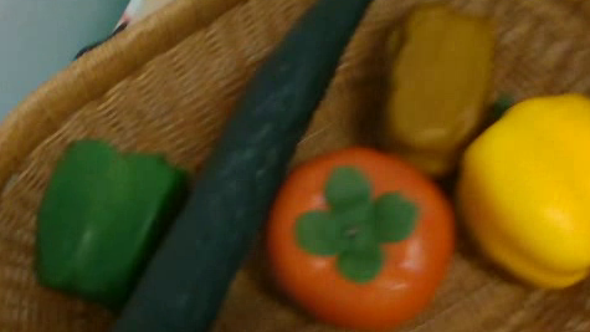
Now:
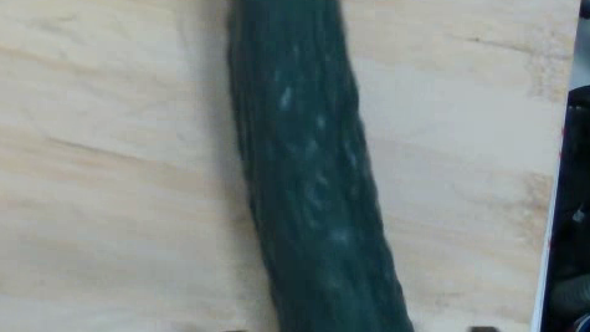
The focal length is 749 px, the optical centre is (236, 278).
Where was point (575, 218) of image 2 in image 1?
out of view
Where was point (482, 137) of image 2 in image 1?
out of view
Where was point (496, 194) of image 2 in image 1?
out of view
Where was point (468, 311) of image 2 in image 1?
out of view
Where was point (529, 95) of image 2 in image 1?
out of view
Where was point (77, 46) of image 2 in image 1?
out of view
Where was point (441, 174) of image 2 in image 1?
out of view
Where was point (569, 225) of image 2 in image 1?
out of view
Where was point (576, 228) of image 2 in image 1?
out of view
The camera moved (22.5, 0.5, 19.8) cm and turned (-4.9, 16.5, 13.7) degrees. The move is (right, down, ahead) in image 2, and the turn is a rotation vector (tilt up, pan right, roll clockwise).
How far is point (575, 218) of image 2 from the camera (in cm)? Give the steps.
Match in image 1: out of view, so can't triangulate
Depth ≈ 66.2 cm
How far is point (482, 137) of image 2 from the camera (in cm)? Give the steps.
Match in image 1: out of view, so can't triangulate
Depth ≈ 24.3 cm
